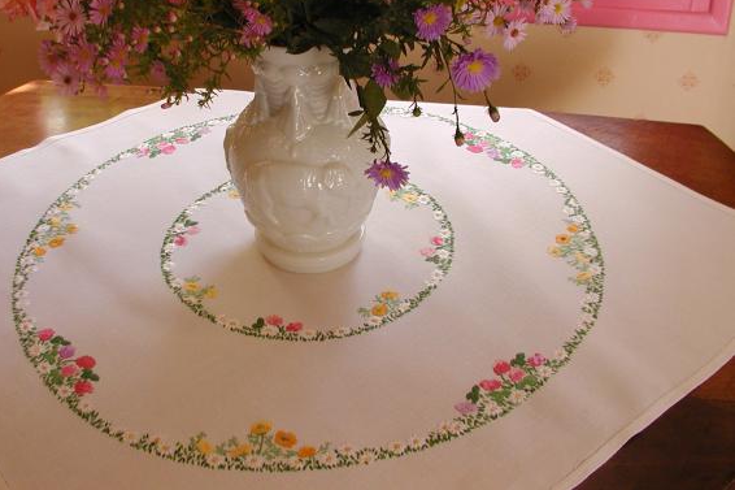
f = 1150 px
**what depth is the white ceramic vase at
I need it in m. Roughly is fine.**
I'd estimate 1.2 m.

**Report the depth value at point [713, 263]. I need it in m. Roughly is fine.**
Maybe 1.3 m.

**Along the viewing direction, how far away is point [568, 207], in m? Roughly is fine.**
I'd say 1.4 m.

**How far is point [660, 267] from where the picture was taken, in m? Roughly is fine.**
That's 1.3 m.

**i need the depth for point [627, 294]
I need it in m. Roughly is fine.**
The camera is 1.2 m from point [627, 294].

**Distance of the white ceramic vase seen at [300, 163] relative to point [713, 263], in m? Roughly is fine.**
Looks like 0.5 m.

